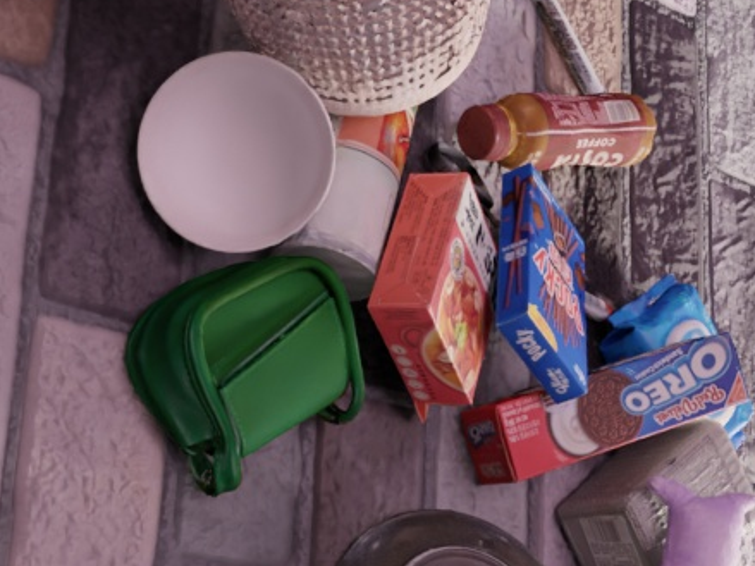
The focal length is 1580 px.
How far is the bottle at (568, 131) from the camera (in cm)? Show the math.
Endpoints: (456, 131), (656, 131)
True size ≈ 14.8 cm
Size in the image = 656 - 456 = 200 px
Distance = focal length · true size / size in the image = 1580 · 14.8 / 200 = 116.9 cm
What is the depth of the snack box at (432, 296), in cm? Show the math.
Endpoints: (440, 171), (423, 421)
True size ≈ 16.2 cm
Size in the image = √((440 - 423)² + (421 - 171)²) = 251 px
Distance = focal length · true size / size in the image = 1580 · 16.2 / 251 = 102.0 cm
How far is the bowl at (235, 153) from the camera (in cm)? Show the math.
Endpoints: (235, 50), (235, 254)
True size ≈ 12.3 cm
Size in the image = 254 - 50 = 204 px
Distance = focal length · true size / size in the image = 1580 · 12.3 / 204 = 95.3 cm
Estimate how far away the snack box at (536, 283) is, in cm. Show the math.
Endpoints: (535, 167), (544, 390)
True size ≈ 15.2 cm
Size in the image = √((544 - 535)² + (390 - 167)²) = 223 px
Distance = focal length · true size / size in the image = 1580 · 15.2 / 223 = 107.7 cm
